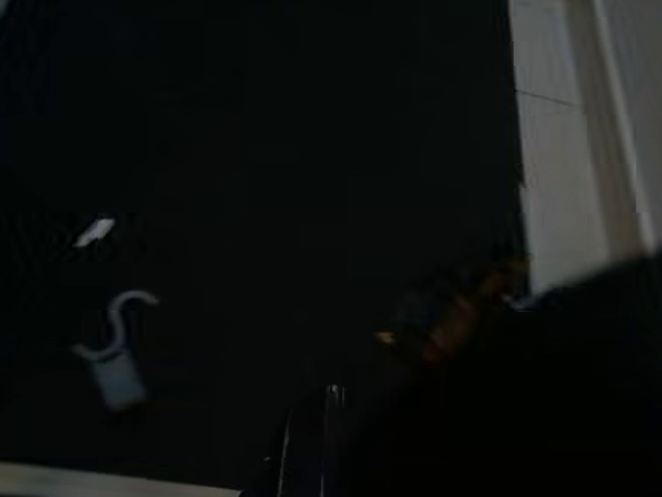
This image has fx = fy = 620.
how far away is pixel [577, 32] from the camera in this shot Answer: About 49.0 in.
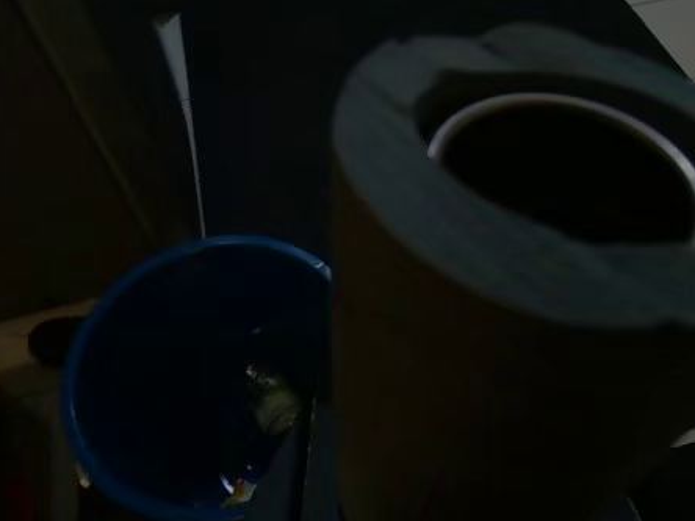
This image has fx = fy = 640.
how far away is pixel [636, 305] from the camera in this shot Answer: About 1.7 in.
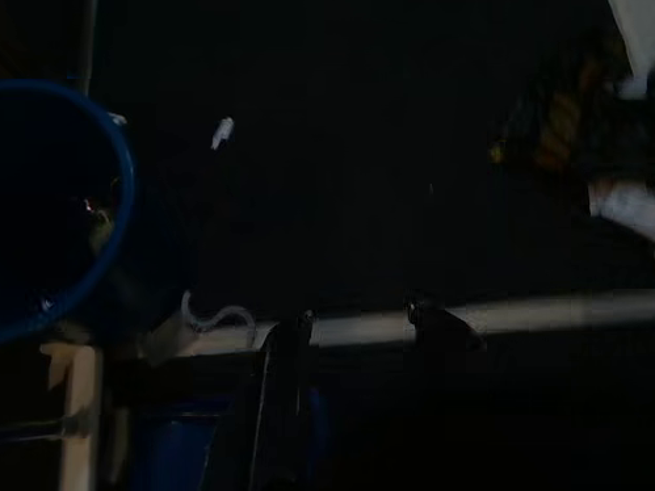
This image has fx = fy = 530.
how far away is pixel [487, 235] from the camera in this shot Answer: About 29.7 in.
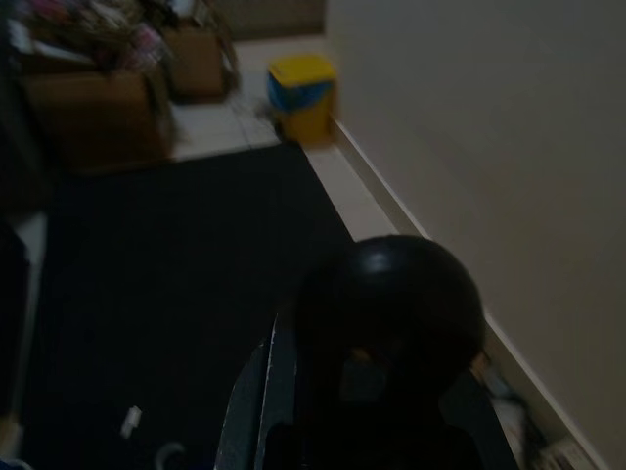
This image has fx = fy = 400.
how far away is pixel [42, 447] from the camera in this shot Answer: About 31.3 in.
